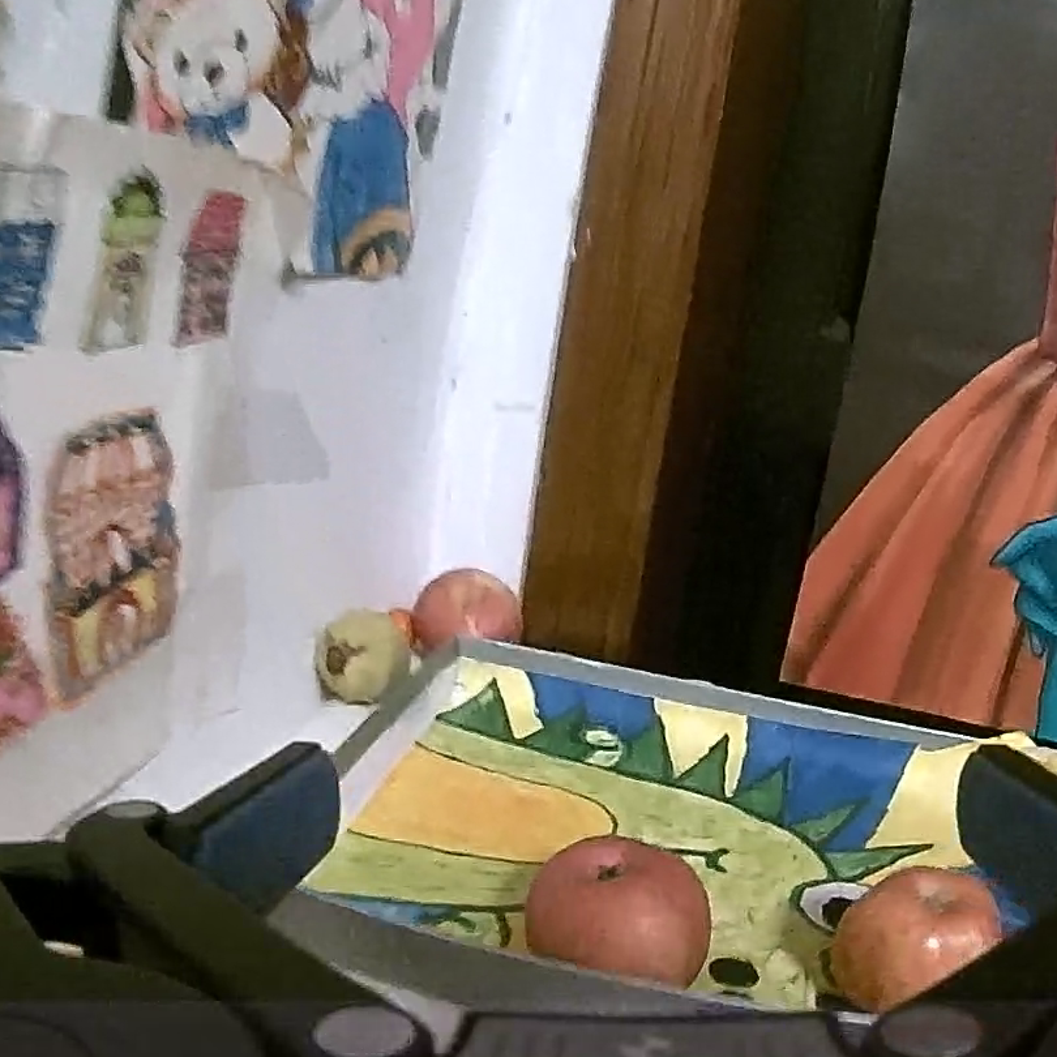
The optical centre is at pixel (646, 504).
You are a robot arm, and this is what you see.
1. Output the position of the red apple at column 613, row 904 relative to the camera: x, y, z in inches, axes x right, y down, z forward.
(-0.5, 5.3, 12.6)
